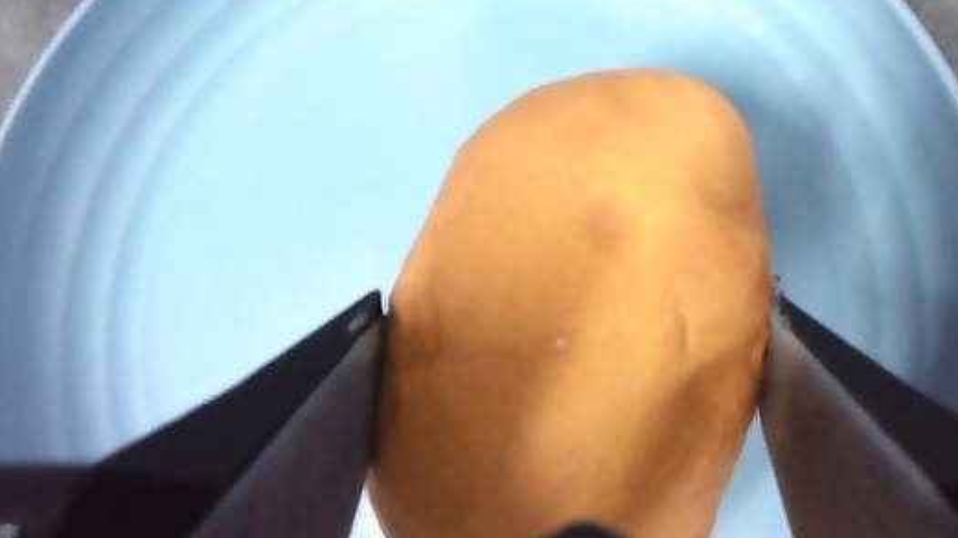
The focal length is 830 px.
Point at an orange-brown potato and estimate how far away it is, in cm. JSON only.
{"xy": [580, 329], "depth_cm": 10.1}
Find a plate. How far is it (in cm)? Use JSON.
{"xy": [223, 147], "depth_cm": 18.5}
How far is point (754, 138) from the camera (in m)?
0.172
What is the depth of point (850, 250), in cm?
16.5
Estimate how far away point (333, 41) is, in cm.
18.6
